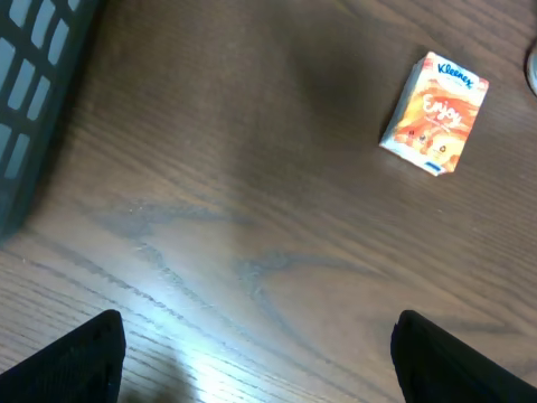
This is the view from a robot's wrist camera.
> To pick up the orange Kleenex tissue pack, how wide is it across? Measure in inches.
2.1 inches
> Sanity check: how long is the orange Kleenex tissue pack really? Measure in inches.
3.0 inches
> depth of the orange Kleenex tissue pack
Measure in inches.
9.8 inches
